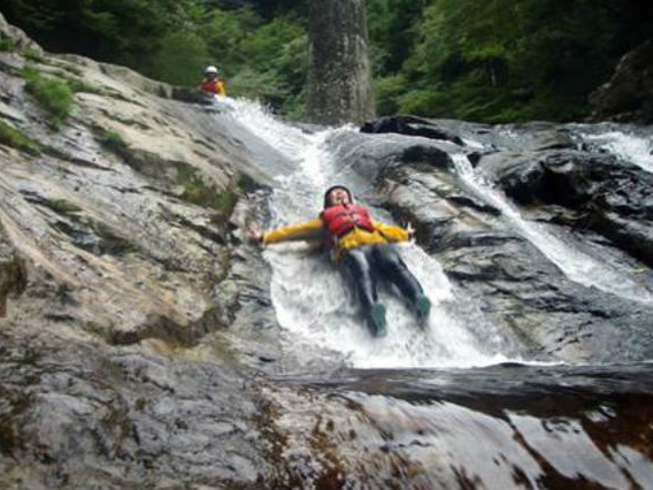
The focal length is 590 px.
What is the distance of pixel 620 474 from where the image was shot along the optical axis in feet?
8.17

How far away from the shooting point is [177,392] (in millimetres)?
2571

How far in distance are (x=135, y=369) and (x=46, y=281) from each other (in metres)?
1.69

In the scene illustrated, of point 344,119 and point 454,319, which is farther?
point 344,119

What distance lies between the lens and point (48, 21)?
1109 cm

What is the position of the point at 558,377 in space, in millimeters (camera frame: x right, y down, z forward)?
(1494, 856, 3802)

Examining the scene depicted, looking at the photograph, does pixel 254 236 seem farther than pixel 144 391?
Yes

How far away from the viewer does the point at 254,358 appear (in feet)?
17.1

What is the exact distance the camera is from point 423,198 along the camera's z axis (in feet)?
27.0

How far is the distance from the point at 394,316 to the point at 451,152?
427 cm

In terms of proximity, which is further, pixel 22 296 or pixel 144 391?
pixel 22 296

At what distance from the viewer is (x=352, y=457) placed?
2.36 meters

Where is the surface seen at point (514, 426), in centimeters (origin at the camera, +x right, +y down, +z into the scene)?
(86, 83, 270)

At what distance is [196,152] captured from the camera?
303 inches

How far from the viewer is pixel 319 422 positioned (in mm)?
2565

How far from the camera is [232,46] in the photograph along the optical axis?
18886 millimetres

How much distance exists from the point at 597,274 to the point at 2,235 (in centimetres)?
624

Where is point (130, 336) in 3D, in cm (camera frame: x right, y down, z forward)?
(-140, 65, 427)

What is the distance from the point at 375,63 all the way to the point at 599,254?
13611 mm

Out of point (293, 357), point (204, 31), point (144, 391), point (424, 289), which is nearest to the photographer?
point (144, 391)

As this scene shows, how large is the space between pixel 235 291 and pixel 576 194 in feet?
16.8

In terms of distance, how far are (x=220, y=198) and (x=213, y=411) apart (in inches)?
196

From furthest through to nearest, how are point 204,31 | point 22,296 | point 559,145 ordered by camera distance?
1. point 204,31
2. point 559,145
3. point 22,296
